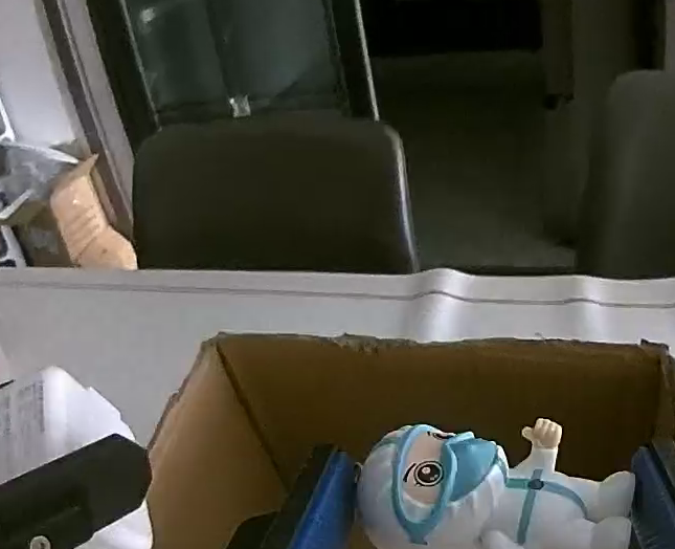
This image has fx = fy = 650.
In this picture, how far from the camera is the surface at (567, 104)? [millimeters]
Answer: The surface at (567, 104) sits about 1510 millimeters away.
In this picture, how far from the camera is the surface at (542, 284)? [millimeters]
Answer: The surface at (542, 284) sits about 550 millimeters away.
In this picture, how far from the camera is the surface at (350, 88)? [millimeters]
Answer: The surface at (350, 88) sits about 1528 millimeters away.
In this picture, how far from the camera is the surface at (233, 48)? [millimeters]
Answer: The surface at (233, 48) sits about 1597 millimeters away.
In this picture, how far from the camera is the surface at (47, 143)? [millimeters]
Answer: The surface at (47, 143) sits about 1835 millimeters away.
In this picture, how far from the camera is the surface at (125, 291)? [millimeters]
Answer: The surface at (125, 291) sits about 705 millimeters away.
